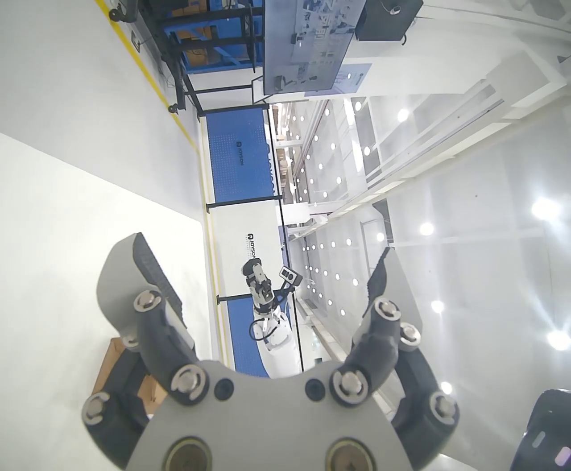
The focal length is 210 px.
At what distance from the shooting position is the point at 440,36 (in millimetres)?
2593

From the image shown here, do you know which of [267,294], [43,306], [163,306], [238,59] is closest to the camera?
[163,306]

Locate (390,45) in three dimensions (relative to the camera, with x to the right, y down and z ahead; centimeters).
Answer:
(159.1, -261.5, 268.4)

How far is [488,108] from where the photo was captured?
3.094 metres

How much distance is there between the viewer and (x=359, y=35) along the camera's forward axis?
97.21 inches

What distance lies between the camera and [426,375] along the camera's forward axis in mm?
67

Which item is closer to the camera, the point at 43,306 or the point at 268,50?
the point at 43,306

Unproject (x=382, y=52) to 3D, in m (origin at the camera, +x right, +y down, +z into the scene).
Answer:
(1.474, -2.493, 2.681)

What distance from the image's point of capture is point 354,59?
2.669m

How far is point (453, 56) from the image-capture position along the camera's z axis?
2721 millimetres

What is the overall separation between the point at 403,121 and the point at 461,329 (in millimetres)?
4415

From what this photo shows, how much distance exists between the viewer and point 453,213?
12.900 feet

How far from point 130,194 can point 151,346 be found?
1.262ft

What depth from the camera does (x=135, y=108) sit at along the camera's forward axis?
151.3 centimetres

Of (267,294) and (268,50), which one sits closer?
(267,294)

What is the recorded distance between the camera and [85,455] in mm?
205

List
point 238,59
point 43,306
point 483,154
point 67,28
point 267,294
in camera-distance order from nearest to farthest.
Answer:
point 43,306
point 267,294
point 67,28
point 238,59
point 483,154

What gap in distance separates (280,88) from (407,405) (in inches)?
114.61

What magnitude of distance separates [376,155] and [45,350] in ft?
20.126

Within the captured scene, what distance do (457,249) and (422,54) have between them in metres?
3.351

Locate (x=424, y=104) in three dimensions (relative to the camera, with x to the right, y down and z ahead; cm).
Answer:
(300.8, -268.1, 403.3)

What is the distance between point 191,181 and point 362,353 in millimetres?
2884

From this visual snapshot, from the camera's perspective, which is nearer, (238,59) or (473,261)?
(238,59)
